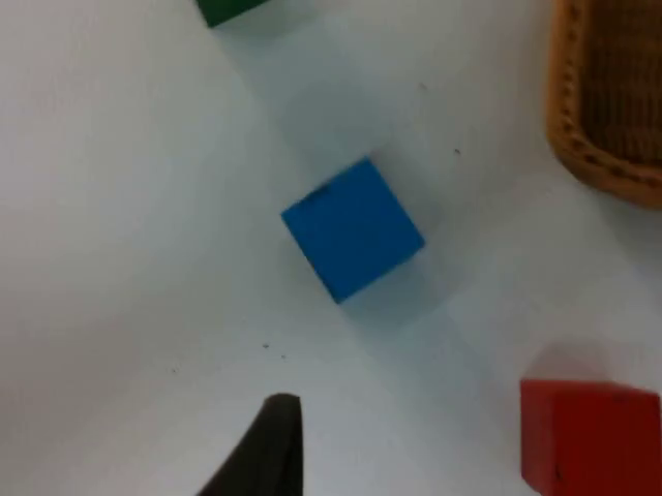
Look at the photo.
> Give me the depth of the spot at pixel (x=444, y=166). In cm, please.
roughly 34.1 centimetres
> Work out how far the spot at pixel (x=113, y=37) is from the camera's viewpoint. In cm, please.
roughly 35.1 centimetres
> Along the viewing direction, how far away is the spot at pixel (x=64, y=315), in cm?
roughly 33.5 centimetres
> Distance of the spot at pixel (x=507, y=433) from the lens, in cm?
roughly 32.6 centimetres
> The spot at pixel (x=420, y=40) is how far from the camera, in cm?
roughly 34.8 centimetres
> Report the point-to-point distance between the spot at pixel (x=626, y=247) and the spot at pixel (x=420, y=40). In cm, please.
roughly 15.6 centimetres
